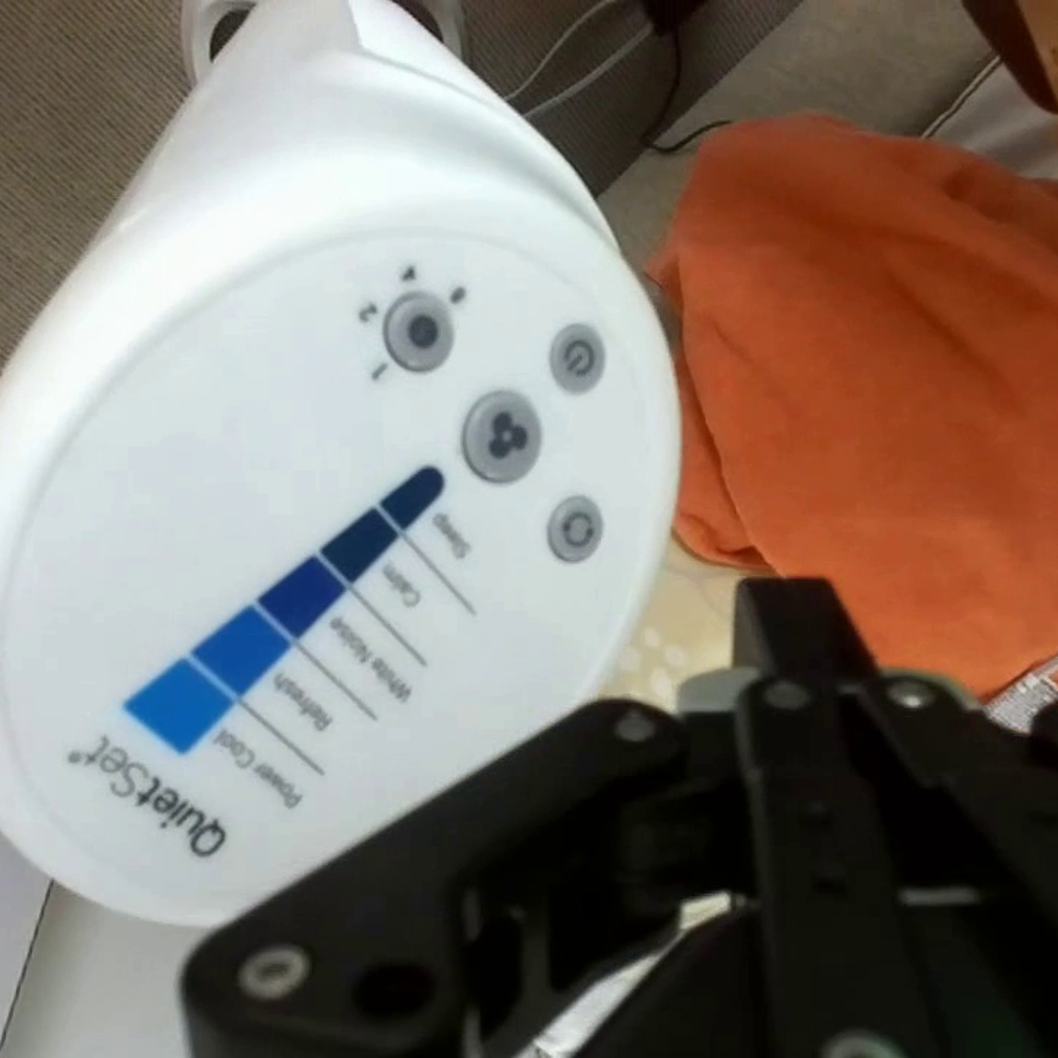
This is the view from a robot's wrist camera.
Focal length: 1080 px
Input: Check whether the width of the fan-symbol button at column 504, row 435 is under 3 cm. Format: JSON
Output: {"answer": true}
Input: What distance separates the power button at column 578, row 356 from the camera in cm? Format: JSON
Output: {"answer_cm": 19.6}
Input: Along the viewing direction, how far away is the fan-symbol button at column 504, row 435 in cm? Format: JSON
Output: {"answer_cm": 18.9}
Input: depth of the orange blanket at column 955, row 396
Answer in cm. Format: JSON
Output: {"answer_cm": 52.3}
